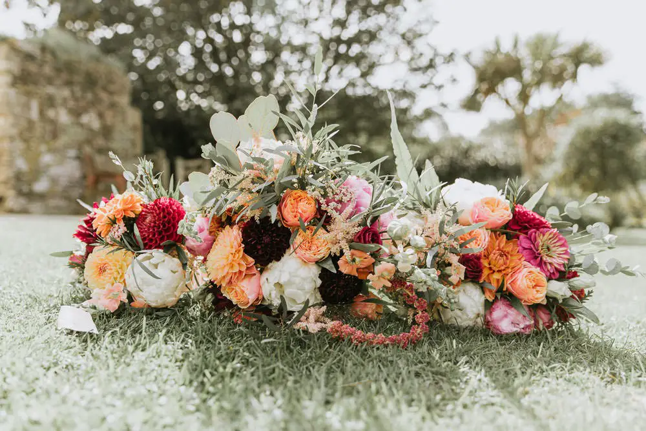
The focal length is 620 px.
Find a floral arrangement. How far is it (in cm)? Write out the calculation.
Pixel: (337, 237)
Endpoints: (85, 218), (635, 272)
Span in pixels = √((635 − 85)² + (272 − 218)²) = 553 px
Actual span ≈ 80.2 cm
Distance from the camera = focal length × actual span ÷ span in pixels = 620 × 80.2 ÷ 553 = 89.9 cm
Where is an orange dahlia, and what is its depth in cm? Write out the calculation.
Pixel: (499, 262)
Endpoints: (487, 298), (506, 238)
Span in pixels = √((506 − 487)² + (298 − 238)²) = 63 px
Actual span ≈ 9.5 cm
Distance from the camera = focal length × actual span ÷ span in pixels = 620 × 9.5 ÷ 63 = 93.5 cm
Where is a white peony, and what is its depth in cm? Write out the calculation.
Pixel: (468, 193)
Endpoints: (442, 195), (501, 192)
Span in pixels = √((501 − 442)² + (195 − 192)²) = 59 px
Actual span ≈ 9.1 cm
Distance from the camera = focal length × actual span ÷ span in pixels = 620 × 9.1 ÷ 59 = 95.6 cm
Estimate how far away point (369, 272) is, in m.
0.89
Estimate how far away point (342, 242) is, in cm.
83.4
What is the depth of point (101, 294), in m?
0.92
